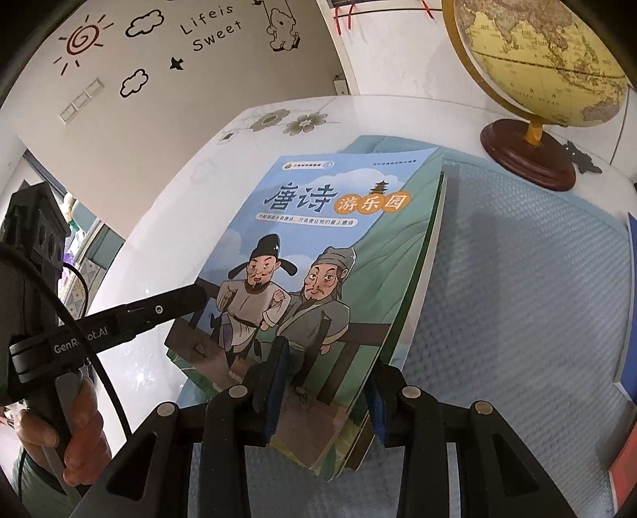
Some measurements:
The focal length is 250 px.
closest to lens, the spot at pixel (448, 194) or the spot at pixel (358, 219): the spot at pixel (358, 219)
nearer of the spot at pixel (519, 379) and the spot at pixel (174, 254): the spot at pixel (519, 379)
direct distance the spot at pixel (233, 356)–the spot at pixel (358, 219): 11.5 centimeters
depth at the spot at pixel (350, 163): 18.3 centimeters
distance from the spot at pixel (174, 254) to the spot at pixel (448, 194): 32.6 centimeters
